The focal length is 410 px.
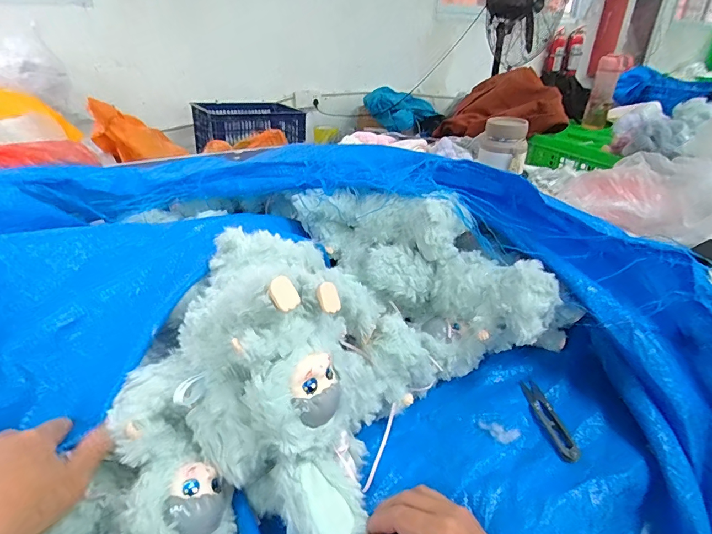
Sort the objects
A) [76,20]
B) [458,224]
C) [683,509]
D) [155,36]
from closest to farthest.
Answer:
[683,509], [458,224], [76,20], [155,36]

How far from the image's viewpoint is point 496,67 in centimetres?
196.8

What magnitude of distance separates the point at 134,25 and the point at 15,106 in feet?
3.11

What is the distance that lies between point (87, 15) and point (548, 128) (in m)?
1.89

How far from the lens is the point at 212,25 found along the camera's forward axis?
202.0cm

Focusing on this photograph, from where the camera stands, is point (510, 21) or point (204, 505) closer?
point (204, 505)

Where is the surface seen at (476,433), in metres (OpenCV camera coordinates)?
(0.125, 0.172, 0.418)

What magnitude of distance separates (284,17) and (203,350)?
227.4cm

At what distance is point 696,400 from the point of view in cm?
40.5

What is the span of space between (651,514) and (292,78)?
2381 millimetres

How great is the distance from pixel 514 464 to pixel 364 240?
310 millimetres

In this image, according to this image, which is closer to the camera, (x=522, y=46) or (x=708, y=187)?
(x=708, y=187)

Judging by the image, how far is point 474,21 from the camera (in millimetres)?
2221

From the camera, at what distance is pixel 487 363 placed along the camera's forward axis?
19.98 inches

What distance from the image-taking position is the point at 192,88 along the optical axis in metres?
2.10

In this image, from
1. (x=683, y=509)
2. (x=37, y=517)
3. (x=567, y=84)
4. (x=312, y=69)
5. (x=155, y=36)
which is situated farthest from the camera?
(x=312, y=69)

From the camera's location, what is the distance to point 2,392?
1.184ft

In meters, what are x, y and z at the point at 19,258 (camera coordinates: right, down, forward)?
(-0.347, -0.009, 0.434)

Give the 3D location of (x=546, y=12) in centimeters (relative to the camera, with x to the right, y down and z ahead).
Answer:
(83.2, -110.7, 175.2)

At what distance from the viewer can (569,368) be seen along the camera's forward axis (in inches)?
19.52

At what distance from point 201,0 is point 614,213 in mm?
2059

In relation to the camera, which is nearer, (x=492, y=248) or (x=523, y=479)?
(x=523, y=479)

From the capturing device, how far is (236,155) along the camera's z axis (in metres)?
1.28
